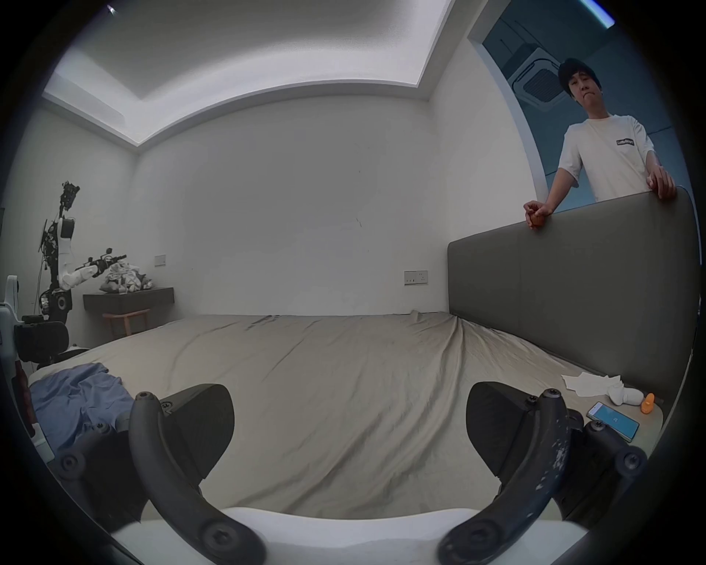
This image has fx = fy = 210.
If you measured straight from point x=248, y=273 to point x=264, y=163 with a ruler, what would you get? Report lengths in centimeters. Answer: 85.4 cm
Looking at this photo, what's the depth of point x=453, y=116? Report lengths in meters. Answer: 1.051 m
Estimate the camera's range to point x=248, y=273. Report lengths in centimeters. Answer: 139.3 cm
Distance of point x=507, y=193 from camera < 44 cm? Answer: No
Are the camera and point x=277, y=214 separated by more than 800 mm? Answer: Yes
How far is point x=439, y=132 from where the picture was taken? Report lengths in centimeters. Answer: 131.6 cm
